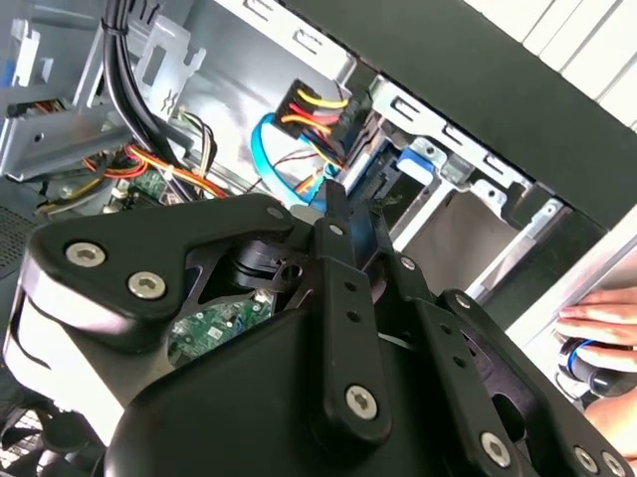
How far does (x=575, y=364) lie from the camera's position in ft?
1.207

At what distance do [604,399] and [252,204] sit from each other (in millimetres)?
443

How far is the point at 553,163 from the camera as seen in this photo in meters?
0.160

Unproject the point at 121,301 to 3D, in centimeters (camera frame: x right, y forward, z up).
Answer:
(-3.2, 6.4, -1.1)

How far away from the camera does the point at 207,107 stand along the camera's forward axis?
1.081ft

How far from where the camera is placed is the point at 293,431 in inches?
2.40

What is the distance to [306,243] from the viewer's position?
11.5 cm

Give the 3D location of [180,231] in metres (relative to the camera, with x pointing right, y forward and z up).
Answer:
(-0.030, 0.086, 0.001)

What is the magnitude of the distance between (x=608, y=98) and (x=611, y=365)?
0.734 ft

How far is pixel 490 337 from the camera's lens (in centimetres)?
10.6

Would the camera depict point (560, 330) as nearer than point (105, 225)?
No

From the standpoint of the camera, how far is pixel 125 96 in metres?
0.214

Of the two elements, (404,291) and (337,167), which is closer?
(404,291)

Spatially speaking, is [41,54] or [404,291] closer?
[404,291]

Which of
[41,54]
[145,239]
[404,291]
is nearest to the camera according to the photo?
[145,239]

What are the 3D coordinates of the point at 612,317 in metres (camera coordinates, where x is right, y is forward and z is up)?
(0.254, 0.335, -0.070)

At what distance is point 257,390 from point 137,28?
0.323m

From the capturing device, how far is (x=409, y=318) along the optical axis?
98 millimetres

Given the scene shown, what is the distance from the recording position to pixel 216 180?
35.3 cm

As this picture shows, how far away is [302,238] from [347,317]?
1.58 inches

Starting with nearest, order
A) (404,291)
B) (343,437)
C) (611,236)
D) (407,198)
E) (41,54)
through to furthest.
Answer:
(343,437) → (404,291) → (407,198) → (41,54) → (611,236)

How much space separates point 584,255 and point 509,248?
0.102ft

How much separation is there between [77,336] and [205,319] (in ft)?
1.125
